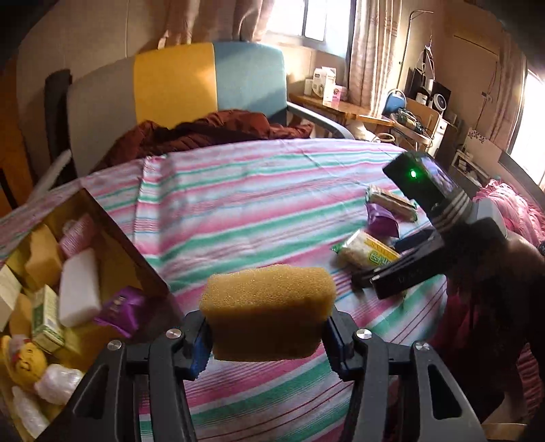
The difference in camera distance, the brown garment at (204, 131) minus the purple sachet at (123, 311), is 0.39 meters.
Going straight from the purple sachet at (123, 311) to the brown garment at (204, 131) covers 0.54 meters.
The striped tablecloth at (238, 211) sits 0.29 meters from the camera.
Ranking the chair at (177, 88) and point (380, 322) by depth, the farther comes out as the chair at (177, 88).
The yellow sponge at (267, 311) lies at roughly 0.09 meters from the camera.
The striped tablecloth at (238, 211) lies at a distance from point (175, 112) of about 0.79 meters.
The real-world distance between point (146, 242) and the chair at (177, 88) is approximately 0.84 meters.
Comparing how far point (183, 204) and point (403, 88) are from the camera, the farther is point (403, 88).
